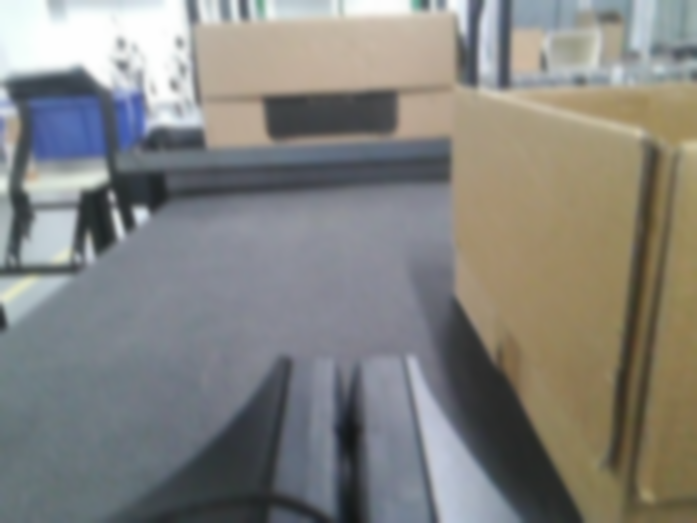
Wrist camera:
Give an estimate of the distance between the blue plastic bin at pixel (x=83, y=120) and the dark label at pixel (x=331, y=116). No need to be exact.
78 cm
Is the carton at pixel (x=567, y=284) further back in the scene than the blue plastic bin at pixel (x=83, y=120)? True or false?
False
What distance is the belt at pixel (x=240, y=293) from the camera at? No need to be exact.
58 cm
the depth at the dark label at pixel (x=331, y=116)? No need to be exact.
97 cm
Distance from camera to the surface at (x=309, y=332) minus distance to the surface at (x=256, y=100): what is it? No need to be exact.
-48 cm
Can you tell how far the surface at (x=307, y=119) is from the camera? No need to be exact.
97 cm
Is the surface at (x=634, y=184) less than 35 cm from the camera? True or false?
True
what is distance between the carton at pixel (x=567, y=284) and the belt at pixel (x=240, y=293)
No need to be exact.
38 cm
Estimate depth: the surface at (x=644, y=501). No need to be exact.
23 cm
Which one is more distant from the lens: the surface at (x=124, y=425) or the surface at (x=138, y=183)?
The surface at (x=138, y=183)
